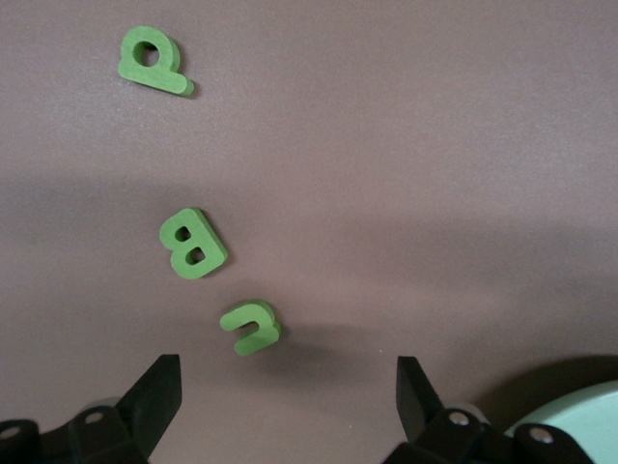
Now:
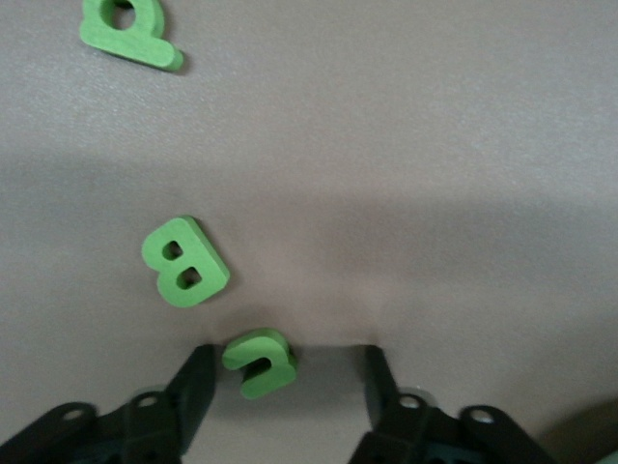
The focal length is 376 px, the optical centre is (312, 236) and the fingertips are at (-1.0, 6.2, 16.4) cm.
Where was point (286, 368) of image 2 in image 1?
[271, 330]
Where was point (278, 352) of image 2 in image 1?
[265, 317]
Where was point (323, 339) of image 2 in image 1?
[303, 309]
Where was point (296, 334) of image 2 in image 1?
[281, 304]
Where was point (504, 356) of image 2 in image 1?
[452, 326]
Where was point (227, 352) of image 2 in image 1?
[224, 316]
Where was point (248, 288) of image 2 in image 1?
[242, 265]
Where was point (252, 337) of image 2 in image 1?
[244, 305]
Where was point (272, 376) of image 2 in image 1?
[260, 337]
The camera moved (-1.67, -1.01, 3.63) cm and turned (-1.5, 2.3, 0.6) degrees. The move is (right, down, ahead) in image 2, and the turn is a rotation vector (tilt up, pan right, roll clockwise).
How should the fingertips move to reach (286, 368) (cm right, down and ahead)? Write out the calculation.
Match in image 1: (271, 330)
Lens distortion: small
Without the rotation = (271, 330) rotated by (1.5, -2.3, -0.6) degrees = (257, 321)
Parallax in y = 321 - 368 = -47 px
Pixels from centre = 321 - 236 = 85 px
Depth = (focal length * move down - pixels from centre * move ahead) / parallax = (376 * (-1.01) - 85 * 3.63) / (-47) = (-379.76 - 308.55) / (-47) = -688.31 / (-47) = 14.6 cm
Right of the camera = (x - centre x) * depth / focal length = (286 - 312) * 14.6 / 376 = -1.0 cm
Down from the camera = (y - centre y) * depth / focal length = (368 - 236) * 14.6 / 376 = 5.1 cm
From the fingertips = (right, down, depth) - fingertips = (-1.0, 5.1, 14.6) - (-1.0, 6.2, 16.4) = (0.0, -1.1, -1.8) cm
If I closed now, would that point be between the fingertips? maybe
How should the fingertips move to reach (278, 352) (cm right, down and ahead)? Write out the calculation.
Match in image 1: (265, 317)
Lens distortion: small
Without the rotation = (265, 317) rotated by (1.5, -2.3, -0.6) degrees = (251, 308)
Parallax in y = 308 - 352 = -44 px
Pixels from centre = 308 - 236 = 72 px
Depth = (focal length * move down - pixels from centre * move ahead) / parallax = (376 * (-1.01) - 72 * 3.63) / (-44) = (-379.76 - 261.36) / (-44) = -641.12 / (-44) = 14.6 cm
Right of the camera = (x - centre x) * depth / focal length = (278 - 312) * 14.6 / 376 = -1.3 cm
Down from the camera = (y - centre y) * depth / focal length = (352 - 236) * 14.6 / 376 = 4.5 cm
From the fingertips = (right, down, depth) - fingertips = (-1.3, 4.5, 14.6) - (-1.0, 6.2, 16.4) = (-0.3, -1.7, -1.8) cm
If I closed now, would that point be between the fingertips? no
